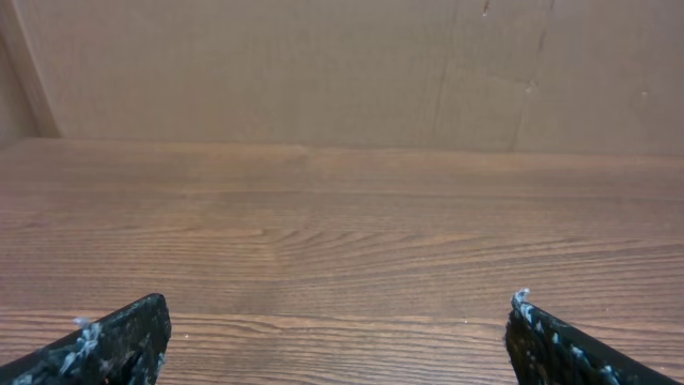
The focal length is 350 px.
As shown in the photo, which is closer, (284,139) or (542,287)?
(542,287)

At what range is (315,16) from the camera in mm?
527

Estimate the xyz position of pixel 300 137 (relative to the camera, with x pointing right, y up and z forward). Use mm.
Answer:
(-76, 99, 623)

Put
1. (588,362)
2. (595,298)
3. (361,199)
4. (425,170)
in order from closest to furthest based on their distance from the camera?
(588,362) < (595,298) < (361,199) < (425,170)

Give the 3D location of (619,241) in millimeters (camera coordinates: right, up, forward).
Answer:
(324, -57, 403)

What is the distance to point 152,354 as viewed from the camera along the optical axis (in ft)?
0.287

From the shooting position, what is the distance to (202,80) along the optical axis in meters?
0.577

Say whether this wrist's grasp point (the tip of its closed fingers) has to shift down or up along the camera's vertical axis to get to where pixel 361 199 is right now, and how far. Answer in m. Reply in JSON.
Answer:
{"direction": "up", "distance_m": 0.025}

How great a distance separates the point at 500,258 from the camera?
0.373 metres

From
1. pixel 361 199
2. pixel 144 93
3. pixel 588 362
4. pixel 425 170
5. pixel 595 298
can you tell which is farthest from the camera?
pixel 144 93

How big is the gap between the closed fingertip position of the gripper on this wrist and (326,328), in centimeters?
21.1

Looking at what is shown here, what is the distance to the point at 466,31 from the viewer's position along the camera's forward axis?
0.536m

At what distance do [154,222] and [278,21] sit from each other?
34.5 centimetres

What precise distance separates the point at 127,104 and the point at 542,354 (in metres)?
0.693

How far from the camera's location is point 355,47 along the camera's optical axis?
548mm

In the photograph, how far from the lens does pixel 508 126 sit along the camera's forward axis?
610 mm

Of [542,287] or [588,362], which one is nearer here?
[588,362]

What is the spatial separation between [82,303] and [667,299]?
0.539 metres

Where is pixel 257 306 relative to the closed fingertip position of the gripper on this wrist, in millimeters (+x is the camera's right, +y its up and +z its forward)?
(-76, -67, 213)

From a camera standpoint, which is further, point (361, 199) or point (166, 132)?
point (166, 132)

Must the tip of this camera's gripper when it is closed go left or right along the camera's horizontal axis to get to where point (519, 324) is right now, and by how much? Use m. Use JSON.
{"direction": "right", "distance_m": 0.047}

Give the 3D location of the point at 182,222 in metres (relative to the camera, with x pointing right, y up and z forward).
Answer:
(-0.192, -0.036, 0.412)

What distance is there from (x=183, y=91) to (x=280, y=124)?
0.560ft

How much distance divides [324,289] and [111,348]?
10.40 inches

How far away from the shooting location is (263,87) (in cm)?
58.0

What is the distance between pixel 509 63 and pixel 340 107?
0.283m

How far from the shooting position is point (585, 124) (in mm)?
607
